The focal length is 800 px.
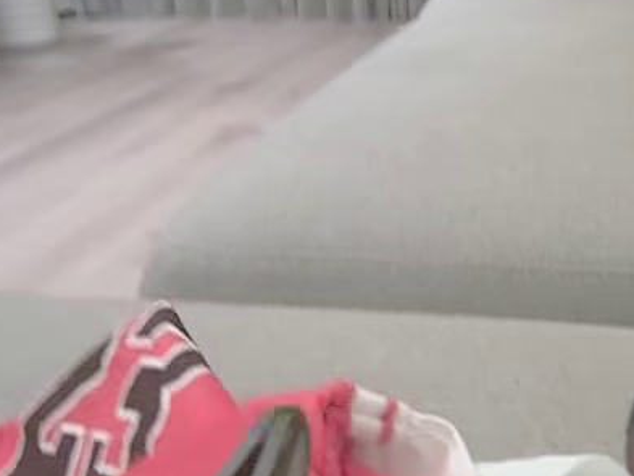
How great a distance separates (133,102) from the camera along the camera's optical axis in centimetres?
252.0

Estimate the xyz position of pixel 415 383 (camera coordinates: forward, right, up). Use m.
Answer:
(0.325, 0.040, -0.060)

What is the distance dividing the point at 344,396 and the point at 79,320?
9.29 inches

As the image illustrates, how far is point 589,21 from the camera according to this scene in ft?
3.764

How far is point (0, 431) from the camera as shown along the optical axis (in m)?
0.295

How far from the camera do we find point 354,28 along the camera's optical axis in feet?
11.328

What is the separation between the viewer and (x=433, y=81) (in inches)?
34.26

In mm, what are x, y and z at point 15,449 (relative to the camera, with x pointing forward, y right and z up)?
(281, -101, -72)

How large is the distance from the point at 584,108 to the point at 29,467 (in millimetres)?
602

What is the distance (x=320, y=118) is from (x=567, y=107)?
0.779ft

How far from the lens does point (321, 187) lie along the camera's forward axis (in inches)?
25.02

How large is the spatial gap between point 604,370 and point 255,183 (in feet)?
1.266

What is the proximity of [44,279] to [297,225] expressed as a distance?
91.0cm

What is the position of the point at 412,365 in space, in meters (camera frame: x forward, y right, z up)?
(0.343, 0.041, -0.055)

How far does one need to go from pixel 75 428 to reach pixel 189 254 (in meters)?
0.354

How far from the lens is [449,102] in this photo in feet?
2.547

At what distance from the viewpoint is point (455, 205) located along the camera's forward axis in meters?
0.584

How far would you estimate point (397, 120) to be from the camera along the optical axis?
74.6 cm
